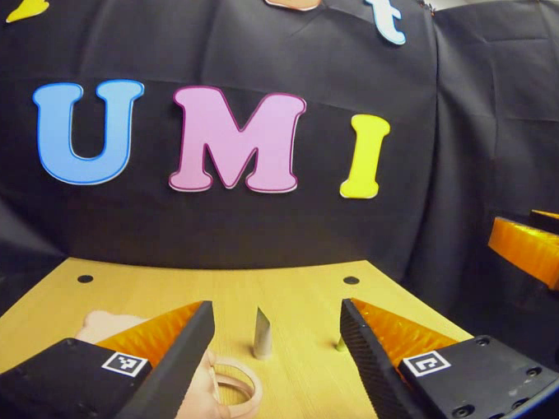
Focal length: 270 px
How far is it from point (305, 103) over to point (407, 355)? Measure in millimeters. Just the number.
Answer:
745
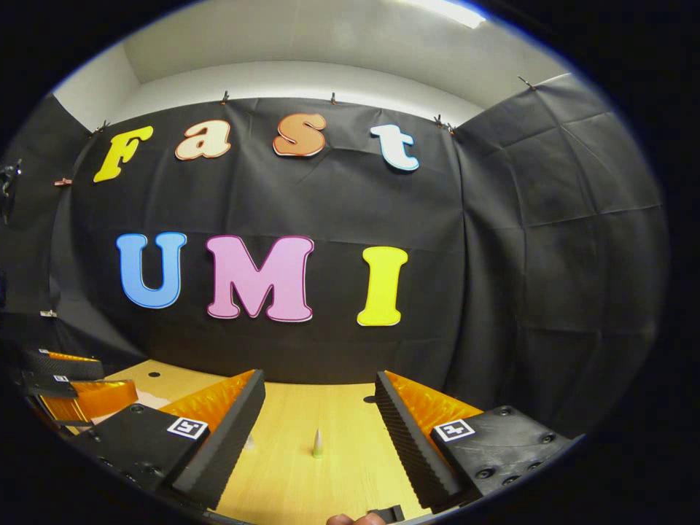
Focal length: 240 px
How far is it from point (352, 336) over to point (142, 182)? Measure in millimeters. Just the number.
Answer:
1047
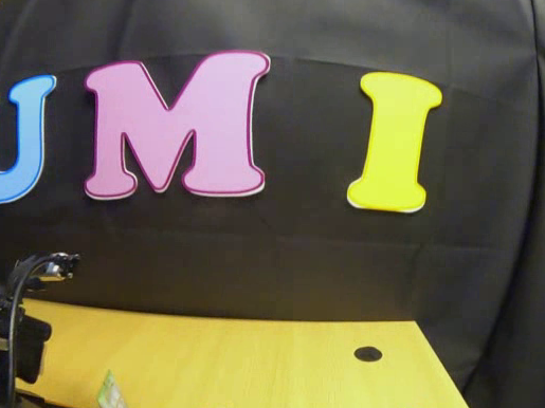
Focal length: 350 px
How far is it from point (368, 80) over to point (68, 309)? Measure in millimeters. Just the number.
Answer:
916
